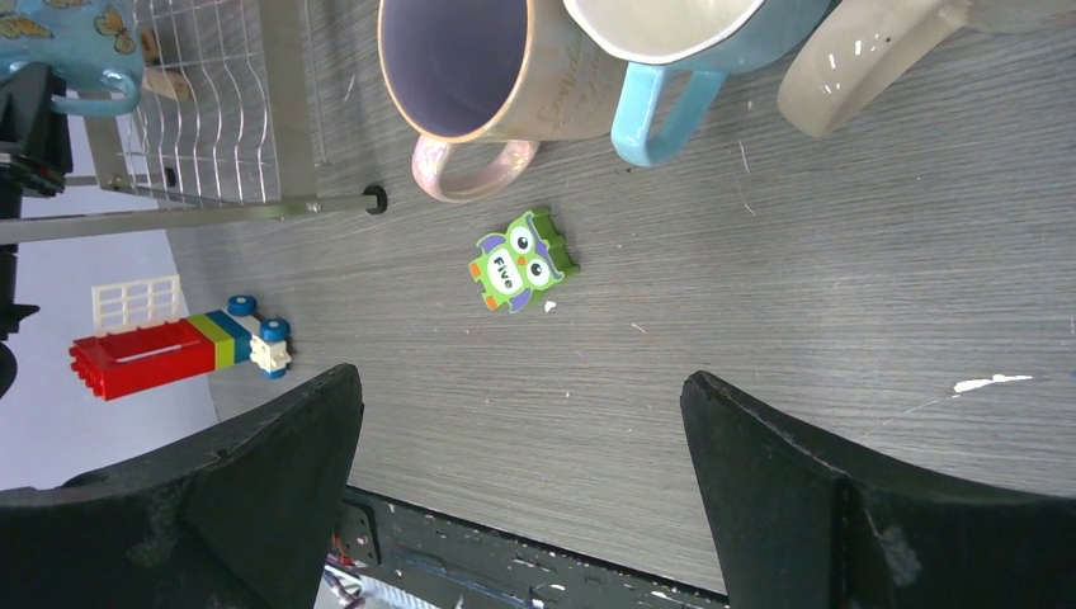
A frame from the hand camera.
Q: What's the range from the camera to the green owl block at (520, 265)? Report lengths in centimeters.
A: 35.4cm.
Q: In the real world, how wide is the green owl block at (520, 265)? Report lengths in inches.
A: 1.8in.
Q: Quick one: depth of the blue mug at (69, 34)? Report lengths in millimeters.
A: 462mm.
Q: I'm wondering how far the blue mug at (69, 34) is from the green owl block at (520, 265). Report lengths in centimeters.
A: 45.0cm.
